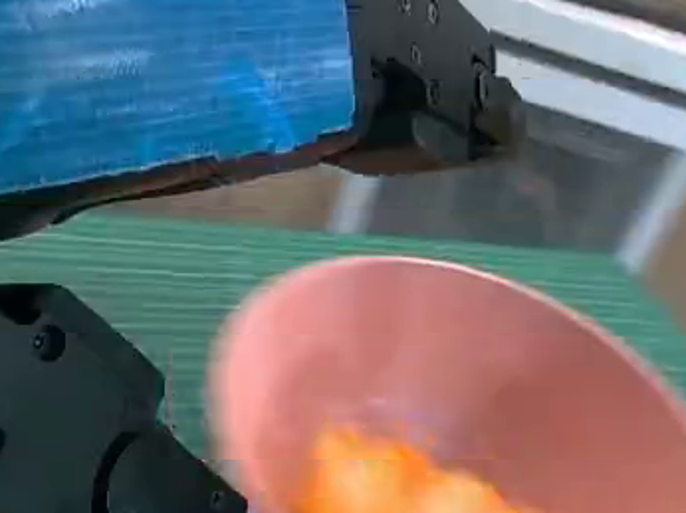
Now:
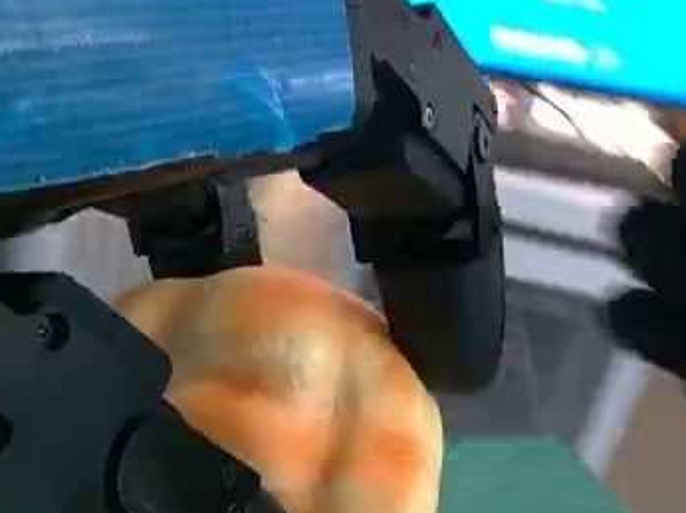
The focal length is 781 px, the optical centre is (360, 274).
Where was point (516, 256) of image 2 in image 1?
[567, 89]
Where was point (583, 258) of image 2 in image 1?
[634, 96]
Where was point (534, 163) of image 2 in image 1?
out of view
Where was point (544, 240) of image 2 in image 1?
[597, 75]
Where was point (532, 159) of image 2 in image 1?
out of view
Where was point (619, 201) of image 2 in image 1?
[677, 39]
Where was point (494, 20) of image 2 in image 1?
out of view
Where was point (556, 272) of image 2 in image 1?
[605, 108]
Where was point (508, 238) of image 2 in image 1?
[561, 71]
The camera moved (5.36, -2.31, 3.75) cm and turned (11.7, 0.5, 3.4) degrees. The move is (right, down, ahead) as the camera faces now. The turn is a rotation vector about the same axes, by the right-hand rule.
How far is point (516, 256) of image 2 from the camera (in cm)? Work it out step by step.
Match in image 1: (567, 89)
Lens distortion: small
Without the rotation = (567, 89) rotated by (-11.7, -0.5, -3.4) degrees = (548, 241)
Disparity in x = 548 - 516 = 32 px
Pixels from centre = 548 - 360 = 188 px
Depth = (focal length × move right - pixels from centre × move ahead) / disparity = (781 × 5.36 - 188 × 3.75) / 32 = (4186.16 - 705) / 32 = 3481.16 / 32 = 108.8 cm
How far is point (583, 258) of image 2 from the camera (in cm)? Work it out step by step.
Match in image 1: (634, 96)
Lens distortion: small
Without the rotation = (634, 96) rotated by (-11.7, -0.5, -3.4) degrees = (613, 244)
Disparity in x = 613 - 583 = 30 px
Pixels from centre = 613 - 360 = 253 px
Depth = (focal length × move right - pixels from centre × move ahead) / disparity = (781 × 5.36 - 253 × 3.75) / 30 = (4186.16 - 948.75) / 30 = 3237.41 / 30 = 107.9 cm
